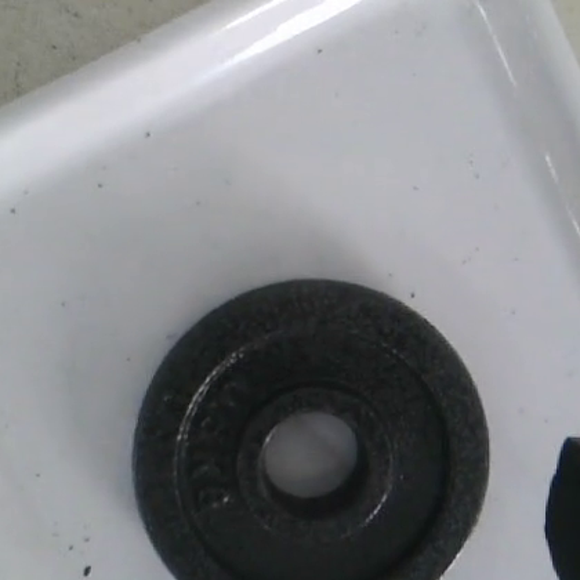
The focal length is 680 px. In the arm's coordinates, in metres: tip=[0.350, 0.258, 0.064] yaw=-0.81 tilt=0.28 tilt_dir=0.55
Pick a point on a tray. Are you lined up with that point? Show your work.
Tray: at (247, 166)
Going straight down, the gripper lands at: (256, 409)
Error right in the picture: about -0.002 m
Error up in the picture: about 0.063 m
Picture right, in the arm's axes = (cos(yaw), sin(yaw)) = (cos(-0.81), sin(-0.81)) = (0.689, -0.724)
Picture up, in the arm's axes = (-sin(yaw), cos(yaw)) = (0.724, 0.689)
Move = error right * picture right + error up * picture up = -0.002 * (0.689, -0.724) + 0.063 * (0.724, 0.689) = (0.044, 0.045) m
Goal = tip + move = (0.350, 0.258) + (0.044, 0.045) = (0.394, 0.303) m
Distance to move = sqrt(0.044^2 + 0.045^2) = 0.063 m
Lined up (within 0.02 m)? 0.063 >= 0.02, so no
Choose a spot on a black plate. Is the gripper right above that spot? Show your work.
Black plate: at (312, 455)
Going straight down, the gripper lands at: (256, 409)
Error right in the picture: about 0.017 m
Error up in the picture: about -0.014 m
Picture right, in the arm's axes = (cos(yaw), sin(yaw)) = (cos(-0.81), sin(-0.81)) = (0.689, -0.724)
Picture up, in the arm's axes = (-sin(yaw), cos(yaw)) = (0.724, 0.689)
Move = error right * picture right + error up * picture up = 0.017 * (0.689, -0.724) + (-0.014) * (0.724, 0.689) = (0.002, -0.022) m
Goal = tip + move = (0.350, 0.258) + (0.002, -0.022) = (0.352, 0.236) m
Distance to move = sqrt(0.002^2 + (-0.022)^2) = 0.022 m
Lined up (within 0.02 m)? 0.022 >= 0.02, so no
